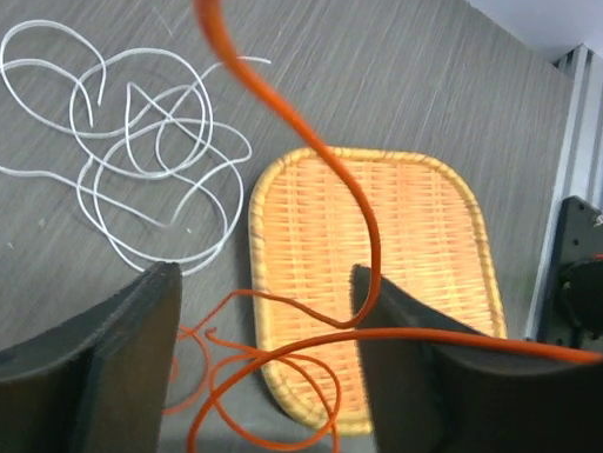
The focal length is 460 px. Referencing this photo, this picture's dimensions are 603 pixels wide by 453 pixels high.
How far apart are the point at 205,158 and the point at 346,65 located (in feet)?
0.528

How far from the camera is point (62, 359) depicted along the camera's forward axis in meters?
0.069

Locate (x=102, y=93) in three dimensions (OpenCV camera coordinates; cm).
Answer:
(-13.7, -9.2, 30.9)

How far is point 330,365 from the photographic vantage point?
12.28 inches

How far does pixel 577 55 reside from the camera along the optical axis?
0.550 meters

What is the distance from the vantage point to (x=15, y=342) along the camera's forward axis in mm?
252

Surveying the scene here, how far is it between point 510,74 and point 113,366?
0.513 m

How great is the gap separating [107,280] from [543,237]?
0.383 m

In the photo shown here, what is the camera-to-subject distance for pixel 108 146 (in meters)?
0.302

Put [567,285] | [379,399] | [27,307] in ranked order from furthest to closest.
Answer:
[567,285], [27,307], [379,399]

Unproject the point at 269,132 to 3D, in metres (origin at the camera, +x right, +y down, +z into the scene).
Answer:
(-0.025, -0.073, 0.355)

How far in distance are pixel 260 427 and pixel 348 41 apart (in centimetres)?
32.3

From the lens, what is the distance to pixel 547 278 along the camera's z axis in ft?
1.415

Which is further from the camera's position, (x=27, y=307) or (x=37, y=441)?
(x=27, y=307)

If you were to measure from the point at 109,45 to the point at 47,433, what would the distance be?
32.2 centimetres

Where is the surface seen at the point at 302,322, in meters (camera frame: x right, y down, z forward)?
(0.000, 0.064, 0.311)

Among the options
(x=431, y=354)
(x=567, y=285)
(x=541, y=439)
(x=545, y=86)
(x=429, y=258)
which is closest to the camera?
(x=541, y=439)

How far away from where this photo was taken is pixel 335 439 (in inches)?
11.39

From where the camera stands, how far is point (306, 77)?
0.382 meters

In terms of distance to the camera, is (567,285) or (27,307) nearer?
(27,307)

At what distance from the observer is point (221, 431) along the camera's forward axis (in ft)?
0.936

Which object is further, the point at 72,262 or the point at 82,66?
the point at 82,66

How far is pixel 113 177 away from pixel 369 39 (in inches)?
10.38
